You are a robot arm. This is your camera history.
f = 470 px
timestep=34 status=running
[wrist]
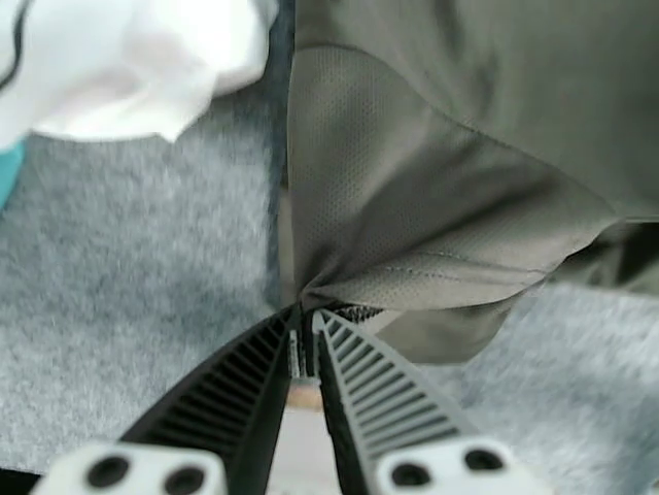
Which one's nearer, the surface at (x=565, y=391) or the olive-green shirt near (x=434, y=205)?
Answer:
olive-green shirt near (x=434, y=205)
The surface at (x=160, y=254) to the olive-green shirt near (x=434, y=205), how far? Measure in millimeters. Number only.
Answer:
127
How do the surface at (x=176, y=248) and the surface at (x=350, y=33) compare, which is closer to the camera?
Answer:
surface at (x=350, y=33)
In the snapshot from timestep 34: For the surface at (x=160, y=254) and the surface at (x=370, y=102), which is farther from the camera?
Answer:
surface at (x=160, y=254)
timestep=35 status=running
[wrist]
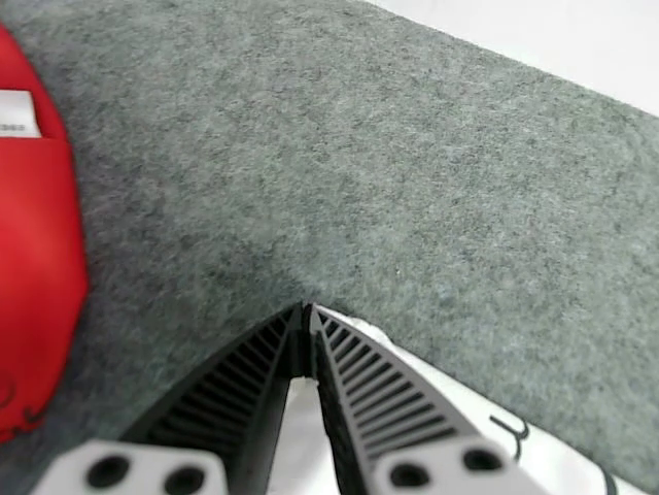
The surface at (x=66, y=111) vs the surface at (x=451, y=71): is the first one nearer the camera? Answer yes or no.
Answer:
Yes.
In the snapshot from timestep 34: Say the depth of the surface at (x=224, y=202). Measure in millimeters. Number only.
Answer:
213
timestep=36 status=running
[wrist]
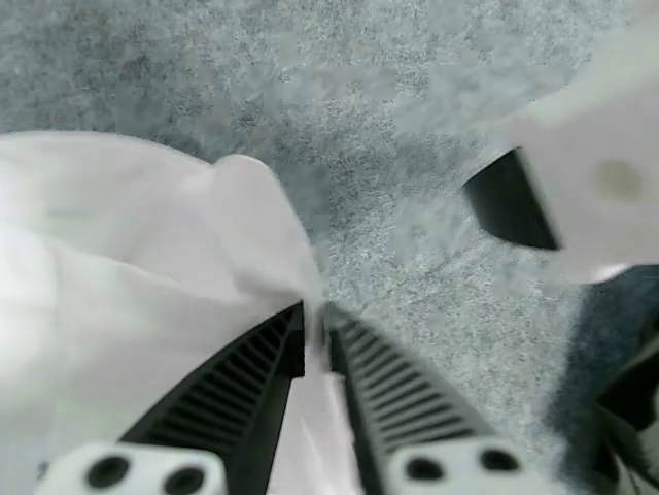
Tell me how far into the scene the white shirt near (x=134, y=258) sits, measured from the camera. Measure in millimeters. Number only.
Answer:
155
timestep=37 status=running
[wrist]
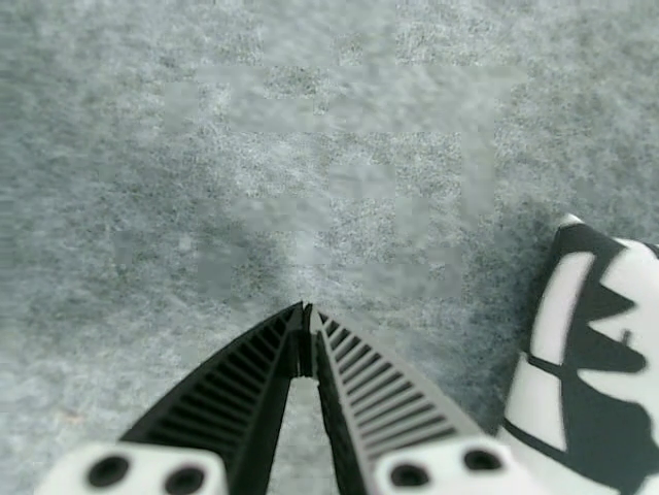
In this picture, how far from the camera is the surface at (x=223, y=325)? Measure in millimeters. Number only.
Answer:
127
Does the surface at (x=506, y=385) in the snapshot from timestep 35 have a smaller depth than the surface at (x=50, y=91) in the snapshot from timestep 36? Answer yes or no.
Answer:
No.
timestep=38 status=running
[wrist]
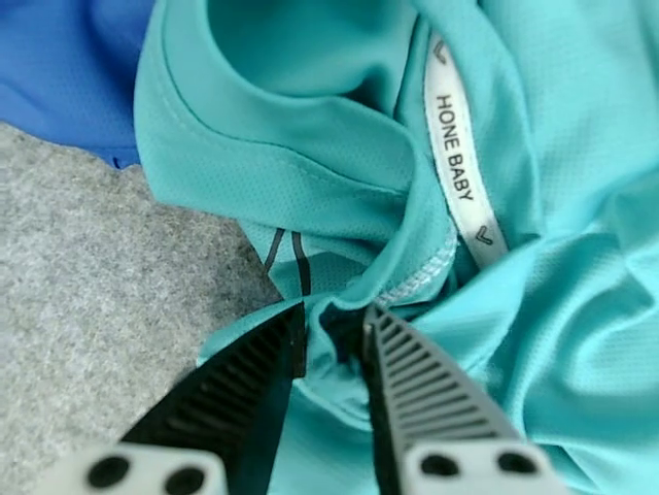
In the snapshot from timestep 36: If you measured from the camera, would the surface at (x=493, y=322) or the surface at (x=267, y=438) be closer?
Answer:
surface at (x=267, y=438)
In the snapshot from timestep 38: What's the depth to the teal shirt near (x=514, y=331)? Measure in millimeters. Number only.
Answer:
136
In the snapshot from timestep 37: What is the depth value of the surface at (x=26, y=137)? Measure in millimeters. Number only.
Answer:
119
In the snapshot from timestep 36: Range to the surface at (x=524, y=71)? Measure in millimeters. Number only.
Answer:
214
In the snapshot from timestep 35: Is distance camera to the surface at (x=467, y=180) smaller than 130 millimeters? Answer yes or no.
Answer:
No.
